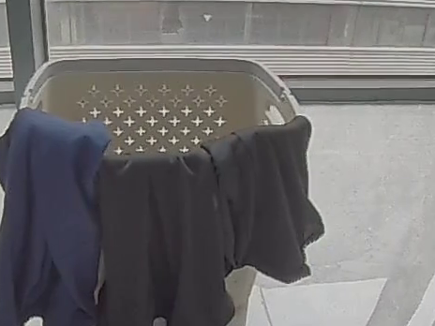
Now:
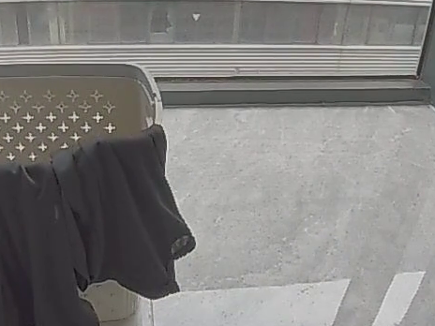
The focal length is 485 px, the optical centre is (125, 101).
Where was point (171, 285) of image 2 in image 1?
[303, 269]
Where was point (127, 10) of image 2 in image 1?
[196, 9]
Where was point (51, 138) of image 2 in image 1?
[171, 130]
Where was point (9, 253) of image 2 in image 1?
[159, 243]
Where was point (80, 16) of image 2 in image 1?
[149, 14]
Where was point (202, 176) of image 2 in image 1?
hidden
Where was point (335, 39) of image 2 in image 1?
[389, 40]
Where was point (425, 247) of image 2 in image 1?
out of view
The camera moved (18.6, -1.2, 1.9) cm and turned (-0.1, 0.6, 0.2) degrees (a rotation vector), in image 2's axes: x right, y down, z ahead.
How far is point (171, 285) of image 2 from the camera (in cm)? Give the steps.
Same point in image 1: (303, 269)
Lens distortion: too large to triangulate
Depth by eye ≈ 63.0 cm
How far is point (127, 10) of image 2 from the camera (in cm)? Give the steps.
Same point in image 1: (196, 9)
Lens distortion: small
Without the rotation = (196, 9) rotated by (0.1, -0.6, -0.2) degrees = (191, 8)
Parallax in x = 191 - 127 = 64 px
Pixels from centre = 191 - 125 = 66 px
Depth = (focal length · move right - pixels from centre · move ahead) / parallax = (485 · 18.6 - 66 · 1.9) / 64 = (9021 - 125.4) / 64 = 8895.6 / 64 = 139.0 cm
